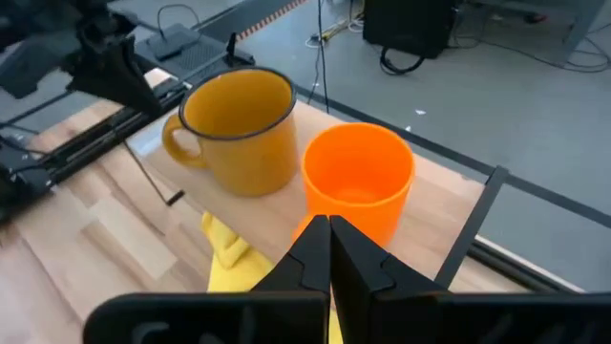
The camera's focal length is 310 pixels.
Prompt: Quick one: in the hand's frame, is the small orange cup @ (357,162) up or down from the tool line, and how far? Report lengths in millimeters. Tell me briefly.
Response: The gripper should go 36 mm down.

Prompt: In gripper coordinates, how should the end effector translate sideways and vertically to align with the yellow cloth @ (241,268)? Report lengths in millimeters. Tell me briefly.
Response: Move 96 mm left and 205 mm down.

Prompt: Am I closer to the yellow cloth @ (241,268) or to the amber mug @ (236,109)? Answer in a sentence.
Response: Relative to the fingertips, the closer of the yellow cloth @ (241,268) and the amber mug @ (236,109) is the amber mug.

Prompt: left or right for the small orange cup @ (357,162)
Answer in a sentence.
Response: Relative to my fingers, the small orange cup @ (357,162) is on my right.

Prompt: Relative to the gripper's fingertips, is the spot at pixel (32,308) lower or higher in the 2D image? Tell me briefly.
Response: The spot at pixel (32,308) is lower in the 2D image.

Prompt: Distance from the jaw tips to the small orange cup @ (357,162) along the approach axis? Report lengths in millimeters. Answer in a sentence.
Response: Along the gripper's pointing direction, the small orange cup @ (357,162) lies ahead of the fingertips by 179 mm.

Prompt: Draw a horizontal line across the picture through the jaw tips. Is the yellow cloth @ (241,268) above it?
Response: No.

